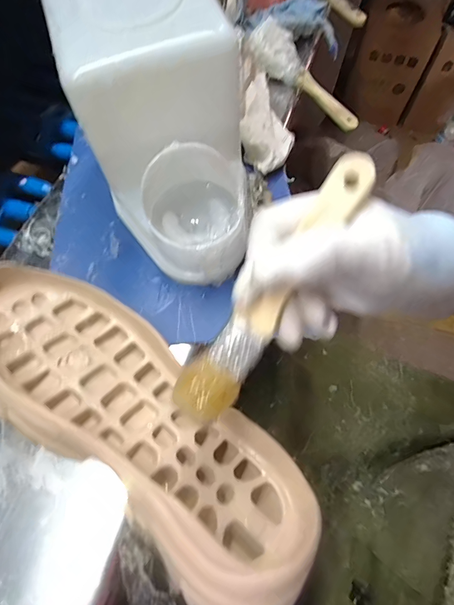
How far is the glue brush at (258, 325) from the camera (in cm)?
19.0
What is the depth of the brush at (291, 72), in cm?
48.7
